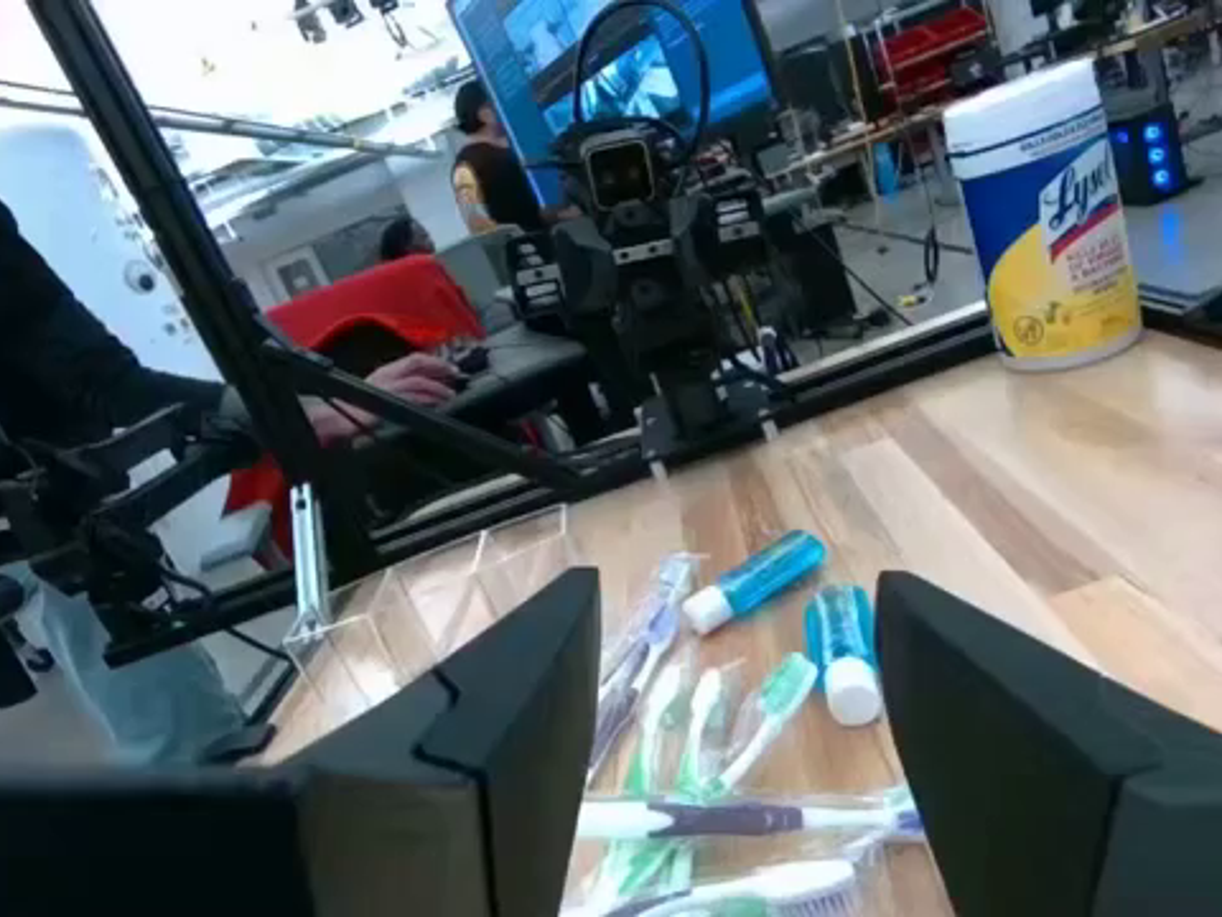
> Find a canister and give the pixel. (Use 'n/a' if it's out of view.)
[1055, 217]
